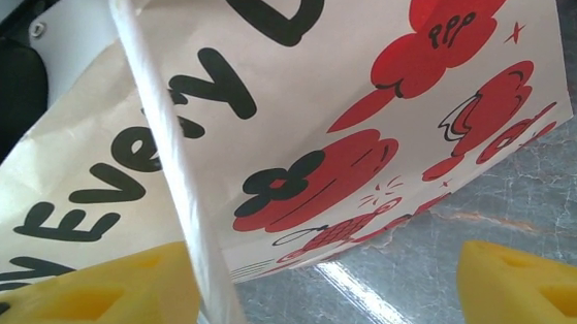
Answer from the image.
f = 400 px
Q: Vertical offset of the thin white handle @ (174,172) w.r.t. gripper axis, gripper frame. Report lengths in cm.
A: 3.2 centimetres up
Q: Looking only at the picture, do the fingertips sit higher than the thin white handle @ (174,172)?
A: no
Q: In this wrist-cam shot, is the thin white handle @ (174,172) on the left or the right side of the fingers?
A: left
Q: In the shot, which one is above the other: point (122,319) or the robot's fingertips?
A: the robot's fingertips
